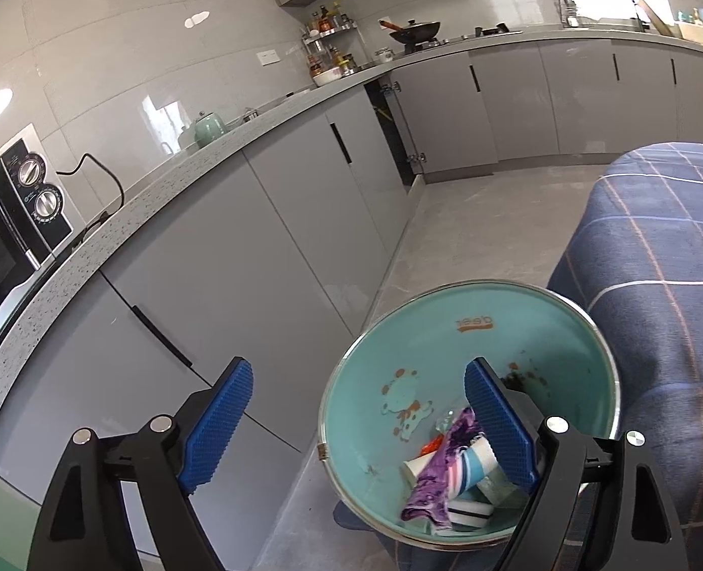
- How do the spot at pixel (440, 51) and the round teal metal bin at (458, 342) compare, which is closer to the camera? Format: JSON
- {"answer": "round teal metal bin at (458, 342)"}
- depth from camera for the spot at pixel (466, 357)
(in mm) Roughly is fine. Format: JSON
- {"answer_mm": 321}
- What's the depth of the spot at pixel (328, 67) in this frame? (in mm) Roughly is fine. Format: JSON
- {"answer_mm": 1762}
- farther from camera: the spot at pixel (281, 337) or the spot at pixel (483, 103)? Format: JSON
- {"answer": "spot at pixel (483, 103)"}
- How big is the depth gap between the spot at pixel (407, 218) and the spot at pixel (427, 284)? (in mm) Roughly is fine. Format: JSON
- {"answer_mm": 290}
